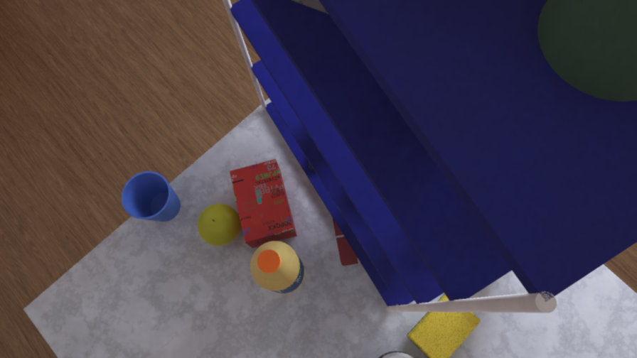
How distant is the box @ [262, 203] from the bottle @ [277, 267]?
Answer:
17.0 cm
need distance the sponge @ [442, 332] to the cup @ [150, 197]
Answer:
53.9 cm
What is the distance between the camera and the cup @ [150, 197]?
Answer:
80.0 cm
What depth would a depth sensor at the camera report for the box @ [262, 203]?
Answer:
73.4 cm
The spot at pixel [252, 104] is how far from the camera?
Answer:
185.5 cm
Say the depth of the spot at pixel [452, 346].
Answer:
69.0 cm
